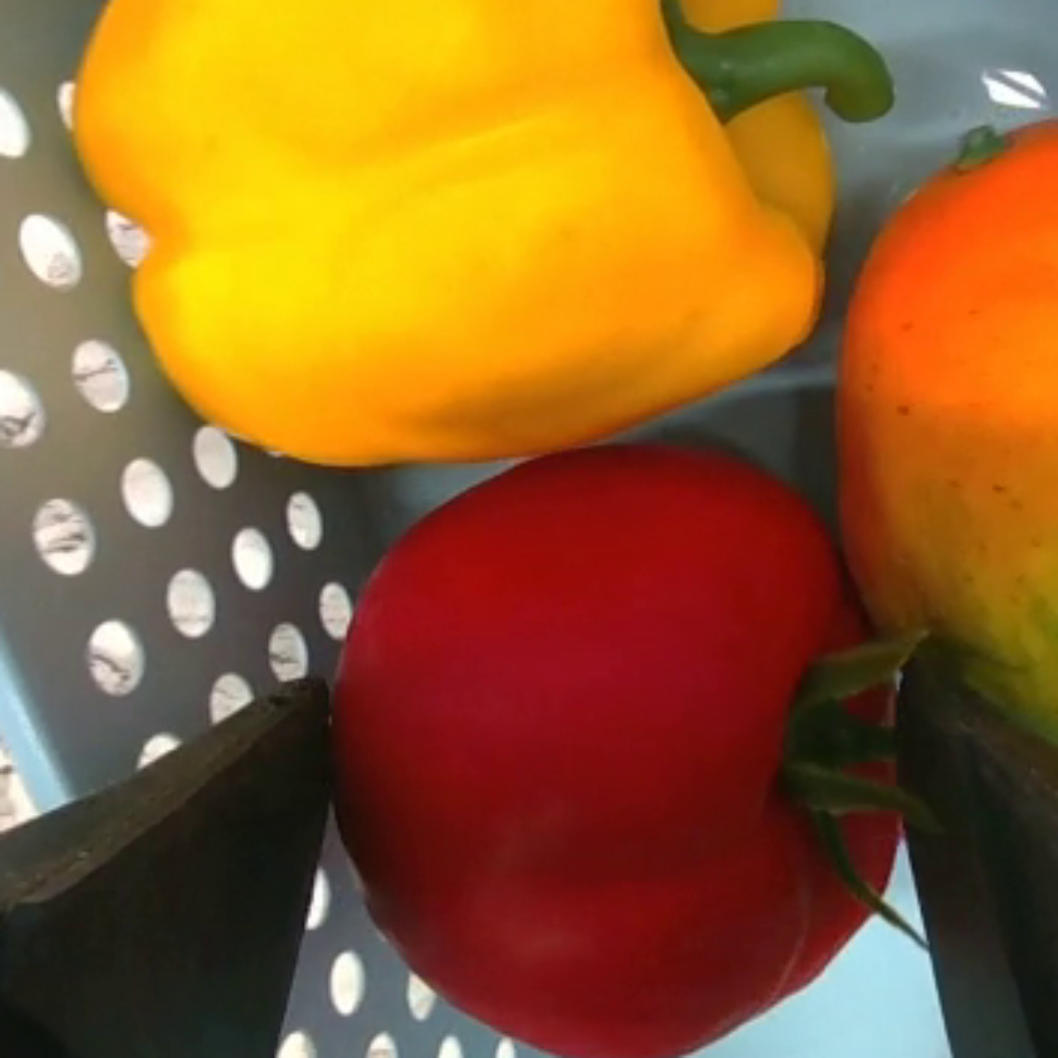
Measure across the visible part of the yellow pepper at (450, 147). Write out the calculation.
Physical span ≈ 8.8 cm
Edges: (79, 147), (826, 147)
Apparent span = 826 - 79 = 747 px
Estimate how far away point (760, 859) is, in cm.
13.3
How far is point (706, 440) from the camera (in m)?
0.19
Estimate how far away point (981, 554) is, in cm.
13.3
